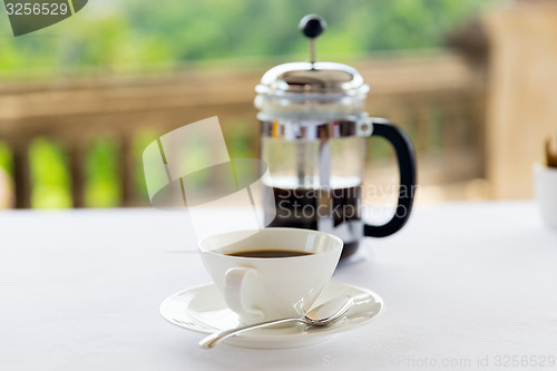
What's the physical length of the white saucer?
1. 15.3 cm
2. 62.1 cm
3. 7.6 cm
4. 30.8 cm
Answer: 1
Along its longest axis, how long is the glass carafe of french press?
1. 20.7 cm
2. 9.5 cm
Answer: 1
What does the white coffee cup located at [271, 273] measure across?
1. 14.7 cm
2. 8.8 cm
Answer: 2
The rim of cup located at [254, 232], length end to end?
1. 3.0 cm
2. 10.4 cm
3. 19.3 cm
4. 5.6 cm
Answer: 2
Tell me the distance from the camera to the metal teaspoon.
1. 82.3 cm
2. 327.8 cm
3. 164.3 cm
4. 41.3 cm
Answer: 1
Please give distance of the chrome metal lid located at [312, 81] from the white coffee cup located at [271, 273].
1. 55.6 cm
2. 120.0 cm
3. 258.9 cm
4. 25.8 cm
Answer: 4
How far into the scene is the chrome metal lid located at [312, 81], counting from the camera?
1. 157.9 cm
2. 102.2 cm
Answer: 2
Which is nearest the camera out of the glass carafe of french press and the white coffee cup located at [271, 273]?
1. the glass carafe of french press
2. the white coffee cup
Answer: 2
